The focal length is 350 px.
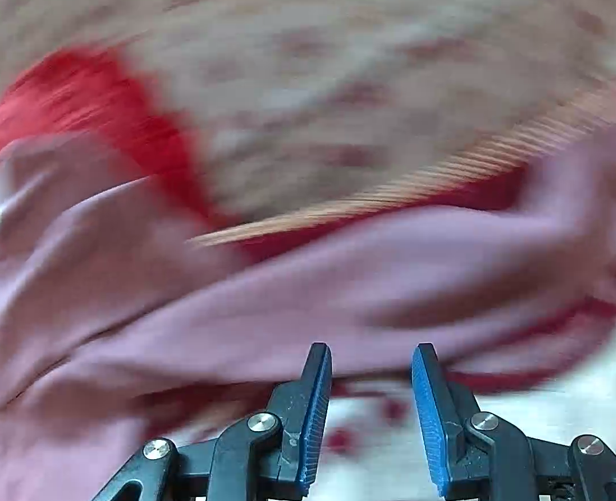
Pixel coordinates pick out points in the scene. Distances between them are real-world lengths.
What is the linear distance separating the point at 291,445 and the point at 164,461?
30mm

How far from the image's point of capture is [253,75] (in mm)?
259

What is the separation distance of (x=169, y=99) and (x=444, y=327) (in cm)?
27.5

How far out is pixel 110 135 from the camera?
0.24 metres

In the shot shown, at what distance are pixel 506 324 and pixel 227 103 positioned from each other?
255 millimetres

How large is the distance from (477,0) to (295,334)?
28.7cm

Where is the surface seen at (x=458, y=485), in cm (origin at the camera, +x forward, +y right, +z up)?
(5.7, 3.0, -4.9)

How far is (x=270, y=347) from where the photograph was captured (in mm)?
174

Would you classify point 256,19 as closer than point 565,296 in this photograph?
No

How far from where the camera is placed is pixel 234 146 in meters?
0.28

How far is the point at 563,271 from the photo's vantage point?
5.65 inches

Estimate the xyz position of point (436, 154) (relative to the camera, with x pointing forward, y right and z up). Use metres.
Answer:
(0.271, 0.104, 0.081)

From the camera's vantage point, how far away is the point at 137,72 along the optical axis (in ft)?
0.87

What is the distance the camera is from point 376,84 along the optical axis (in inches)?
9.90

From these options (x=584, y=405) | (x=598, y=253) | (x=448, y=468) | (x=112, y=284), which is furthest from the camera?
(x=112, y=284)

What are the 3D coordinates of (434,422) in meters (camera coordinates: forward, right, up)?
(0.074, 0.029, -0.042)

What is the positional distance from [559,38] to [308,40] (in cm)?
22.1

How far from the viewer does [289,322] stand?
0.592ft

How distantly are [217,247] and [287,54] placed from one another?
0.527 feet

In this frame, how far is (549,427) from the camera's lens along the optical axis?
11.1cm

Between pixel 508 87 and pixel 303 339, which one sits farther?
pixel 508 87

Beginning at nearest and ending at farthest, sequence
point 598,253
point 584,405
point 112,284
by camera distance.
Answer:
1. point 584,405
2. point 598,253
3. point 112,284

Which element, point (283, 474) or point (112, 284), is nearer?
point (283, 474)
